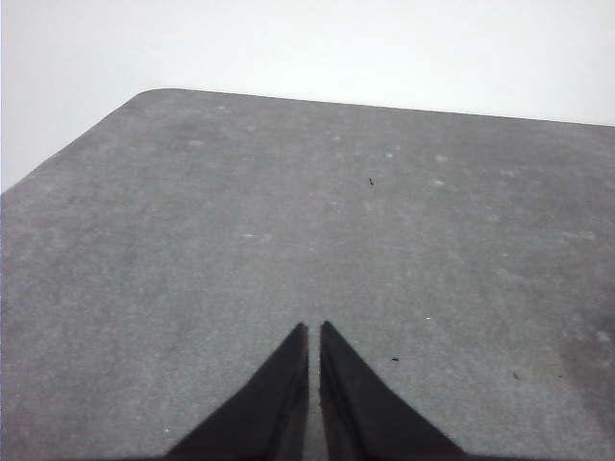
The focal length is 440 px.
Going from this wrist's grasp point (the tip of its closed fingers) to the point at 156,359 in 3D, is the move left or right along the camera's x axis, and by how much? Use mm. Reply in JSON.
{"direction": "left", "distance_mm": 94}

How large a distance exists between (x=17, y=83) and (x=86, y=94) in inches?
4.10

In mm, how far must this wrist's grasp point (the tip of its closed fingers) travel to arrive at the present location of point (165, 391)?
155

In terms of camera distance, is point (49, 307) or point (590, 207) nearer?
point (49, 307)

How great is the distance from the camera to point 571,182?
50.9cm

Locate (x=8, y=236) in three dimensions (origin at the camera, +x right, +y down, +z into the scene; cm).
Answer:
(-24.3, 0.4, 34.8)

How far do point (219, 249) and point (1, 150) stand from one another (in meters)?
0.617

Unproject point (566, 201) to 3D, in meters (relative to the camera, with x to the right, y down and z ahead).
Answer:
(0.269, -0.032, 0.470)

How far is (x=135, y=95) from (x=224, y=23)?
0.174 metres

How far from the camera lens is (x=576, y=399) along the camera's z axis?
0.256 metres

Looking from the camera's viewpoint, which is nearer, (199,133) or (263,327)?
(263,327)

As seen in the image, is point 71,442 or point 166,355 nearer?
point 71,442

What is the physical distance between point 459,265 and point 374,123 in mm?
335

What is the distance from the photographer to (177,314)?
289 millimetres

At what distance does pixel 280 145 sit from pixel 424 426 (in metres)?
0.490

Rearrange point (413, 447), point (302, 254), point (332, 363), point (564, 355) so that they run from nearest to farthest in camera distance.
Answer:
point (413, 447), point (332, 363), point (564, 355), point (302, 254)

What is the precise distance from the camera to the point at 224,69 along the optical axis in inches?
26.70

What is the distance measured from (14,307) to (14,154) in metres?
0.591

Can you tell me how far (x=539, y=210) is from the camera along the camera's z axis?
0.448 meters

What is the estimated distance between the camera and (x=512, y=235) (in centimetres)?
40.2

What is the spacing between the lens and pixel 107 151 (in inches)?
19.36

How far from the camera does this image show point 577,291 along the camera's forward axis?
1.117ft

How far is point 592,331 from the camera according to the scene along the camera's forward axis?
30.4 cm

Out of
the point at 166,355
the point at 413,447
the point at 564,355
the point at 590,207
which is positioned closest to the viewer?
the point at 413,447

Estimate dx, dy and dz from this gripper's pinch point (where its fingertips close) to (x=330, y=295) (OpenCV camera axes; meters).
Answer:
(0.010, 0.017, 0.192)

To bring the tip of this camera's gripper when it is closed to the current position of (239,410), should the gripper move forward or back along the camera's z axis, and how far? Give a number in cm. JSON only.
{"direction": "back", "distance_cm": 4.4}

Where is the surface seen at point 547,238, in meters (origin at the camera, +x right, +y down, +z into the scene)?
(0.213, 0.007, 0.403)
